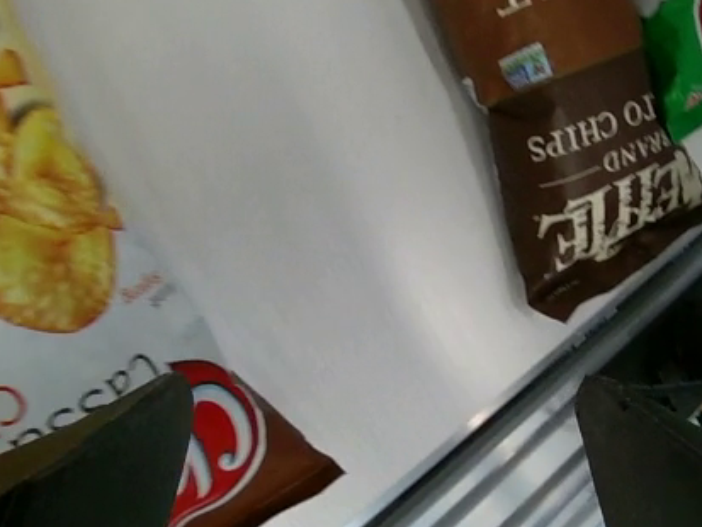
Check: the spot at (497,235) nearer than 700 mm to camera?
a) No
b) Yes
b) Yes
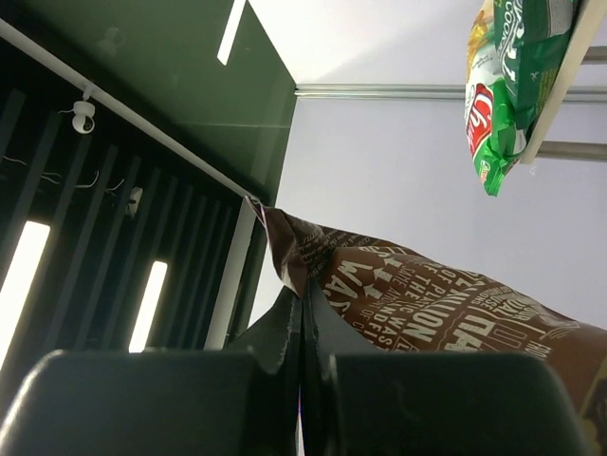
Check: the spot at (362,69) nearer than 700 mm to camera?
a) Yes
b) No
b) No
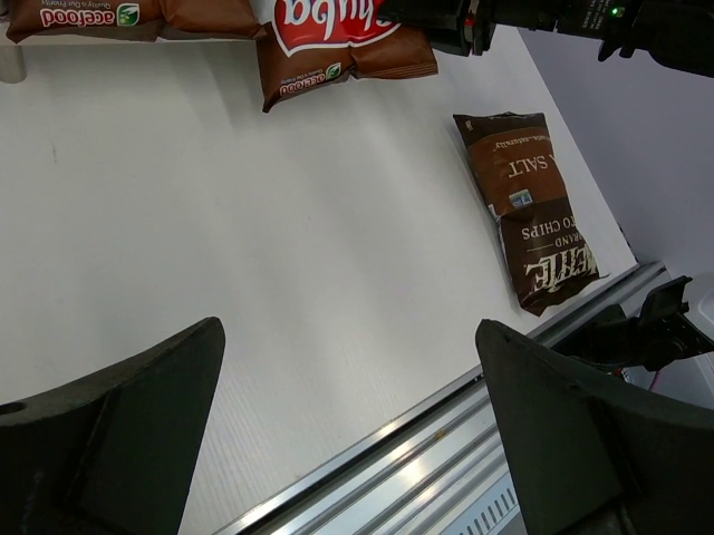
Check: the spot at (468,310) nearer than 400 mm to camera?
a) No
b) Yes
a) No
